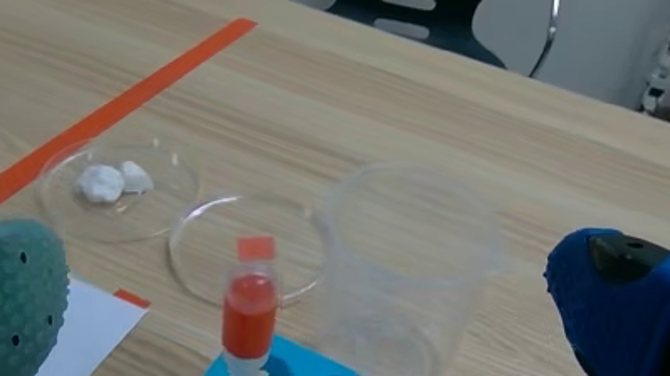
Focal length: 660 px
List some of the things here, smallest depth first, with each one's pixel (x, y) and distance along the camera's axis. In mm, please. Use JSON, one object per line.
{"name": "clear petri dish", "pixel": [202, 245], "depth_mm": 371}
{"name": "white cotton ball", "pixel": [101, 183], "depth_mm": 377}
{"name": "white cotton ball", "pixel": [136, 180], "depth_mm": 389}
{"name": "clear petri dish", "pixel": [173, 172], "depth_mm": 414}

